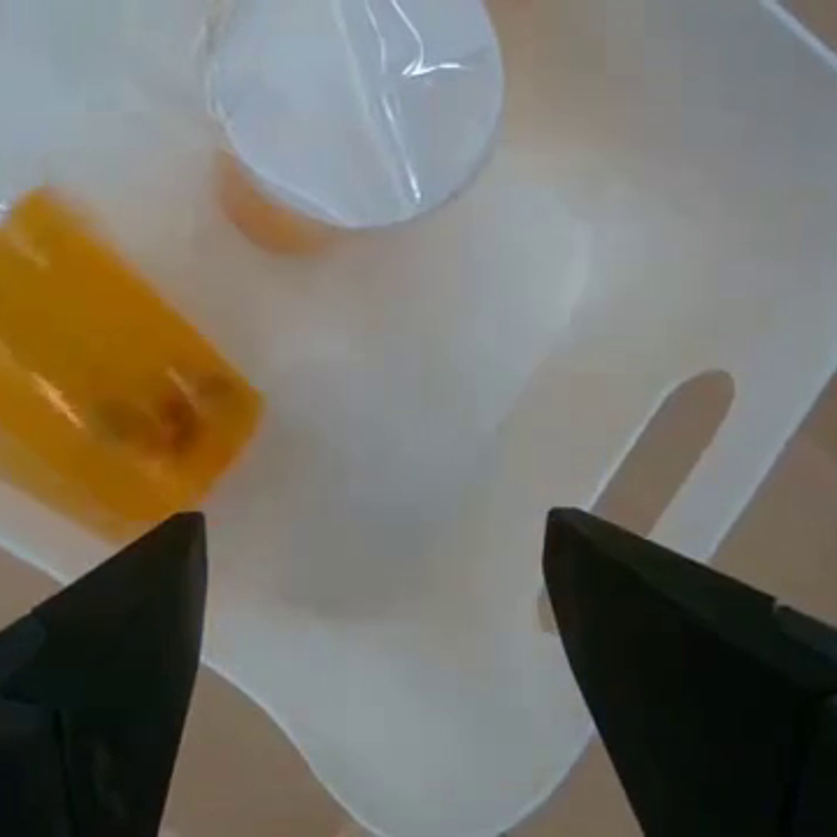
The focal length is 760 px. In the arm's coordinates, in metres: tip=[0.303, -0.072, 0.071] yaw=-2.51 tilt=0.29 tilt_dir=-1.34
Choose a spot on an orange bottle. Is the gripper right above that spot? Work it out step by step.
Orange bottle: at (70, 382)
Spot straight below the gripper: (313, 463)
Offset right in the image ≈ -0.057 m
Offset up in the image ≈ 0.021 m
Image right, in the arm's axes = (cos(yaw), sin(yaw)) = (cos(-2.51), sin(-2.51)) = (-0.807, -0.590)
Image up, in the arm's axes = (-sin(yaw), cos(yaw)) = (0.590, -0.807)
Move = offset right · image right + offset up · image up = -0.057 · (-0.807, -0.590) + 0.021 · (0.590, -0.807) = (0.058, 0.017) m
Goal = tip + move = (0.303, -0.072) + (0.058, 0.017) = (0.361, -0.055) m
Distance to move = √(0.058² + 0.017²) = 0.060 m
Lined up (within 0.02 m)? 0.060 ≥ 0.02, so no
